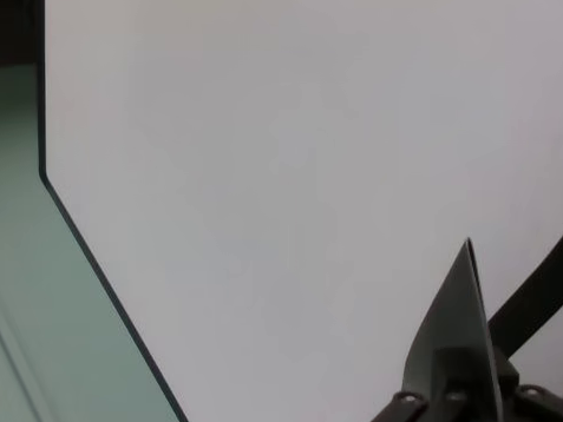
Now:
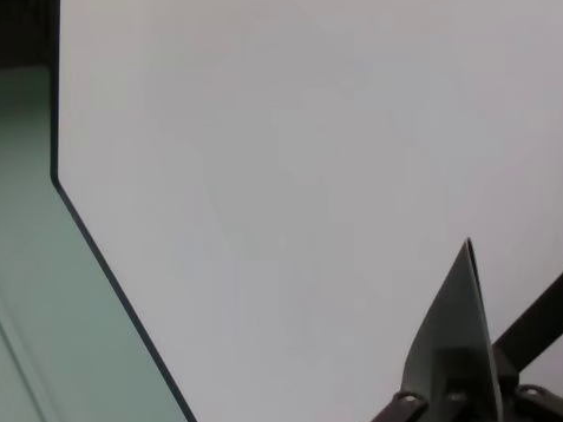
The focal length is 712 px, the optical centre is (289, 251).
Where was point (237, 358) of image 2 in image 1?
[226, 355]
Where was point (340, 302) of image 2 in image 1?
[325, 296]
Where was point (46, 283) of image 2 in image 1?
[41, 283]
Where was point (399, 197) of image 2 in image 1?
[381, 188]
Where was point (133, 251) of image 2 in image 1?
[122, 248]
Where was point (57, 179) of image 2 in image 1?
[45, 177]
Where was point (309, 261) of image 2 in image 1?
[294, 255]
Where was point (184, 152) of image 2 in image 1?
[169, 147]
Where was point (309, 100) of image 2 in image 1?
[291, 92]
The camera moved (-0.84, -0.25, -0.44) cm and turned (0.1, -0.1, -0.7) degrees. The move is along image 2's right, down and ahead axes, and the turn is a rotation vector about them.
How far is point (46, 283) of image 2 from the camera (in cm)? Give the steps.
Same point in image 1: (41, 283)
Lens distortion: small
Corrected for the turn = (41, 283) rotated by (-0.1, 0.1, 0.7) degrees = (42, 281)
Disparity in x = 42 - 46 = -4 px, too small to triangulate
Depth: about 149.6 cm
